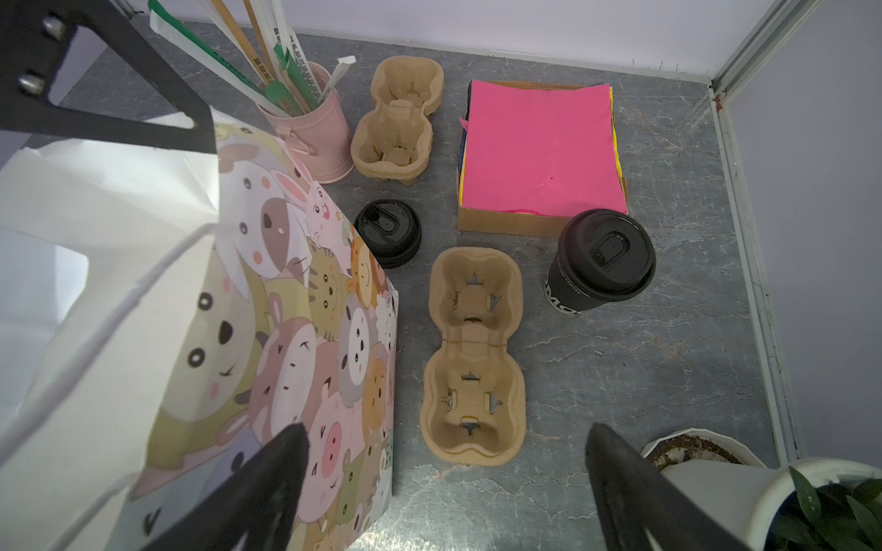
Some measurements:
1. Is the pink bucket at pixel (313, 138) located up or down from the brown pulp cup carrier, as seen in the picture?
up
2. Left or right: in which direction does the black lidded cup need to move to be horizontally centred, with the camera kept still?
left
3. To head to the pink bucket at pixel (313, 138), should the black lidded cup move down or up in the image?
up
